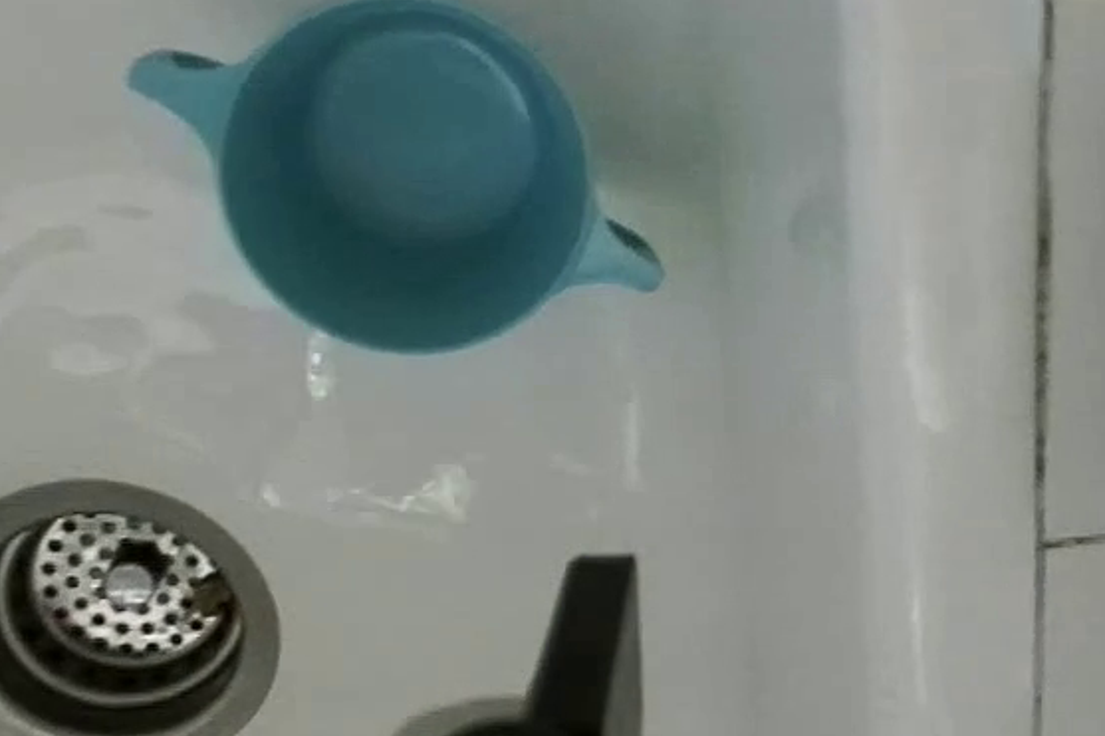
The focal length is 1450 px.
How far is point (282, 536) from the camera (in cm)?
48.8
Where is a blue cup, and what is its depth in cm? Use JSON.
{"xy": [389, 125], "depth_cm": 43.4}
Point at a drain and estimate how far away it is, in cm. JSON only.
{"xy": [98, 627], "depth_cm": 49.3}
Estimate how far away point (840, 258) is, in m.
0.29
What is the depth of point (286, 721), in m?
0.52
